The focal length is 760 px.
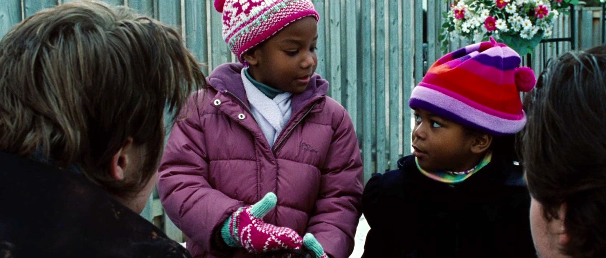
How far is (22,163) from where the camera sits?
1.28 m

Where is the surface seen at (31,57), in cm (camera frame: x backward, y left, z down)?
(-135, 48, -13)

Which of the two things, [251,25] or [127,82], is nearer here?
[127,82]

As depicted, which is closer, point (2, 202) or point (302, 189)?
point (2, 202)

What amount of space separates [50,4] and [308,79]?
2187 millimetres

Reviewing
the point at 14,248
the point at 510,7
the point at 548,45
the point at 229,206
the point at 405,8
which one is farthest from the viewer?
the point at 548,45

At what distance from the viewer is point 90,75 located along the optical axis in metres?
1.35

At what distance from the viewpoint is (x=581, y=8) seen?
1180 cm

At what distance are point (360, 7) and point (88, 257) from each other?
18.2ft

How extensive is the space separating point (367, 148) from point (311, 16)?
13.7ft

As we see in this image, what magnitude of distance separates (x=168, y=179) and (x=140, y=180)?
2.83ft

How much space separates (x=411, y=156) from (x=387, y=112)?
484 cm

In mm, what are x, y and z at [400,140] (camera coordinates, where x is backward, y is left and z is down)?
(-7411, -952, 110)

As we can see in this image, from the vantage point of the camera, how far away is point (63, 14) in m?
1.42

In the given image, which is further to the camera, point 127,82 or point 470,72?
point 470,72

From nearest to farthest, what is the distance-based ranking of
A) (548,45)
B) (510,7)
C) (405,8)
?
(510,7), (405,8), (548,45)

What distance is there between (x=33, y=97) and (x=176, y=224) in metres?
1.15

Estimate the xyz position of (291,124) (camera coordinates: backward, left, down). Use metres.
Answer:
(-2.43, 0.04, -0.01)

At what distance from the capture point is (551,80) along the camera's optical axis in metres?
1.28

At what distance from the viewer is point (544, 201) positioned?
51.7 inches

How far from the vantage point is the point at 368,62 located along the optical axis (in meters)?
6.68

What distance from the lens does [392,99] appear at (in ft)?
23.2

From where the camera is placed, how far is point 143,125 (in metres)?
1.45
